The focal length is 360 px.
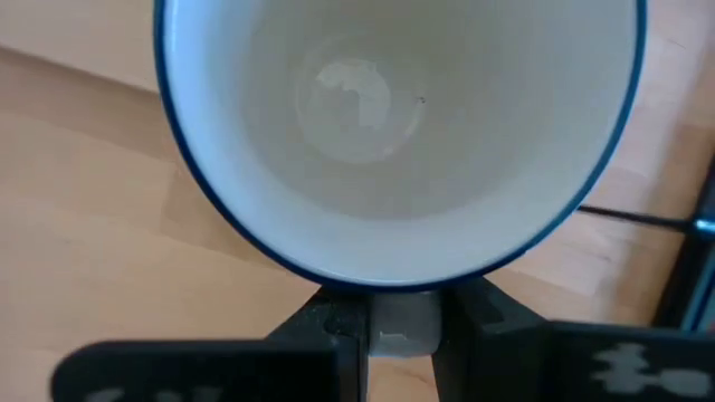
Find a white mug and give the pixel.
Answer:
(401, 134)

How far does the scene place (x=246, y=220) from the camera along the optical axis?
0.062 metres

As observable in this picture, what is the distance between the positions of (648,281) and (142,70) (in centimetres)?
36.0

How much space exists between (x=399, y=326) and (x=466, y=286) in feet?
0.058

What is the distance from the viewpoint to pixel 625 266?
0.874 ft

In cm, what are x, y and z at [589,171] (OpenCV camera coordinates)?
(4.1, -0.5, 6.3)

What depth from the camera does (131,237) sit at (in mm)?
229

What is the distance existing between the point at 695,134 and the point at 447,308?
0.988ft

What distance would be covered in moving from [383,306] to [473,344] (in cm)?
2.5

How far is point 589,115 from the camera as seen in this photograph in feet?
0.216

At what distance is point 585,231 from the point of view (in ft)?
0.855

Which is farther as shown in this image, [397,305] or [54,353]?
[54,353]

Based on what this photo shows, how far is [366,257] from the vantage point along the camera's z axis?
70 millimetres

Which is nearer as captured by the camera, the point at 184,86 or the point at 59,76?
the point at 184,86

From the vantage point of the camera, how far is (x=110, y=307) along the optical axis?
0.232m

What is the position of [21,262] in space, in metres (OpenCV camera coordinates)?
(-0.209, 0.038, 0.224)

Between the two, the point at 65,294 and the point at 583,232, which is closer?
the point at 65,294

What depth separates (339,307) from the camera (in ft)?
0.223
